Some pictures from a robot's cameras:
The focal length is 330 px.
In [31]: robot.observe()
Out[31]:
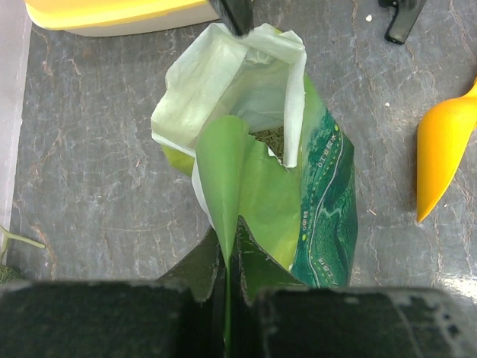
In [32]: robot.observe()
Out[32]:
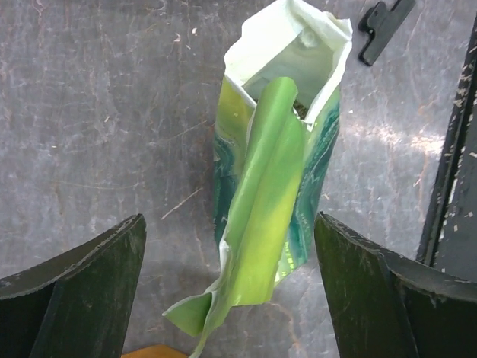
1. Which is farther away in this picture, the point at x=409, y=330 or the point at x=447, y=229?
That would be the point at x=447, y=229.
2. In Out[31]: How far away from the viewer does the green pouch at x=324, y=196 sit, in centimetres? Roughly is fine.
About 25 centimetres from the camera.
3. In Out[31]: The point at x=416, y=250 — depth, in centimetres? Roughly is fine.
Approximately 33 centimetres.
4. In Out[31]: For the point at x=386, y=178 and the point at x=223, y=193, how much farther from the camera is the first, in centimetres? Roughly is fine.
I'd say 24 centimetres.
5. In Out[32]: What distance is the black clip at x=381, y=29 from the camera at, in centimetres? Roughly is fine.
About 42 centimetres from the camera.
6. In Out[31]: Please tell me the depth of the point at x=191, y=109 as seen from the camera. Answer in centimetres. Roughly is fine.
Approximately 19 centimetres.
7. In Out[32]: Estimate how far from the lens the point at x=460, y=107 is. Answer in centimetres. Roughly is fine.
42 centimetres.
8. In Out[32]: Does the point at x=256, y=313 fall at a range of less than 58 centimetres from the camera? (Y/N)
Y
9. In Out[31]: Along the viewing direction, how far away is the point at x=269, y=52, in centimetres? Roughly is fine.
That's 18 centimetres.
